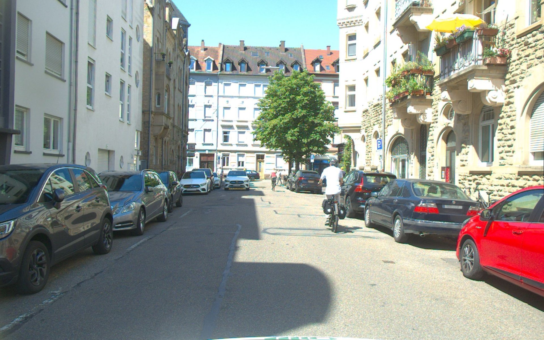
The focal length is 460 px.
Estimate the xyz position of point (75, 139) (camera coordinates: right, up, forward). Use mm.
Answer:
(-8304, 1086, 18925)

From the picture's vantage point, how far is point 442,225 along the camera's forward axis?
31.4 feet

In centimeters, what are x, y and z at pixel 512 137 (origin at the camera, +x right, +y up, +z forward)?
(692, 83, 1343)

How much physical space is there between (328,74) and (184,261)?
219 feet

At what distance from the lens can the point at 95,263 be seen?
7413 mm

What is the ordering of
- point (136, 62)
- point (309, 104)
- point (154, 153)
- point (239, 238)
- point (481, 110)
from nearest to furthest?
1. point (239, 238)
2. point (481, 110)
3. point (136, 62)
4. point (154, 153)
5. point (309, 104)

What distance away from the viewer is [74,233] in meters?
6.63

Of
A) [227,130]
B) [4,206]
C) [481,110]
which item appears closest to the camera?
[4,206]

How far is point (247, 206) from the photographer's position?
19.0 metres

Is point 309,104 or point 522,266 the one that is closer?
point 522,266

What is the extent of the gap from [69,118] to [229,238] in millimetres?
11580

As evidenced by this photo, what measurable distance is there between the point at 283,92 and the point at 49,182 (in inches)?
1455

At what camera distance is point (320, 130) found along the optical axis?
137 feet

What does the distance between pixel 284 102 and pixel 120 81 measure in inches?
907

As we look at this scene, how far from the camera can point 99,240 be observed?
26.0ft

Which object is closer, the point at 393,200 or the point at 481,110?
the point at 393,200

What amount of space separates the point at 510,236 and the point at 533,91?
8.09 metres

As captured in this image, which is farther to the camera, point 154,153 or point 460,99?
point 154,153

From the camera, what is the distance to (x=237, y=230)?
11.4 m

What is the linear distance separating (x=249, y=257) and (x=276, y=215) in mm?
7209

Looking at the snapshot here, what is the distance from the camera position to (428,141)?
19847mm

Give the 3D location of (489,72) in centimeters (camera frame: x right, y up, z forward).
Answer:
(642, 271, 1380)

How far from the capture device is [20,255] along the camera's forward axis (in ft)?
17.3
